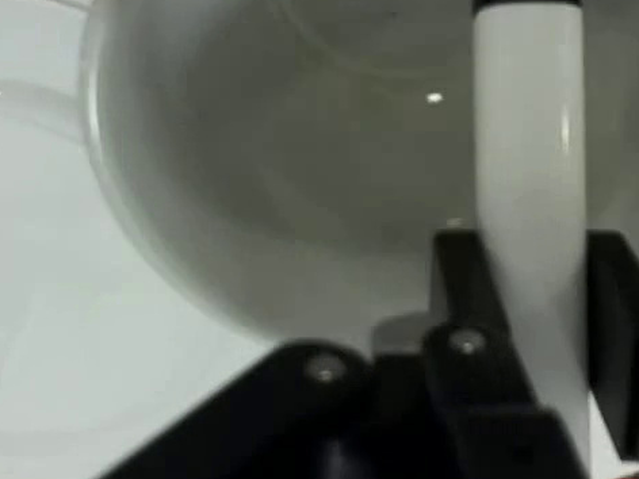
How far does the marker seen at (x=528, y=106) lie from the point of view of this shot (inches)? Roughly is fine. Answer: 6in
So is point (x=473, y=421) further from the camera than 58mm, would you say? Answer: Yes
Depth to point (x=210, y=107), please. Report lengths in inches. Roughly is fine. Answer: 8in
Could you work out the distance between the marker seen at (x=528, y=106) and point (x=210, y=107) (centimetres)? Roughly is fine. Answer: 8cm
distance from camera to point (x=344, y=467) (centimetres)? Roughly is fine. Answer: 12cm
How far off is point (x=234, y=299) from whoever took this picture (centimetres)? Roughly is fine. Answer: 19cm
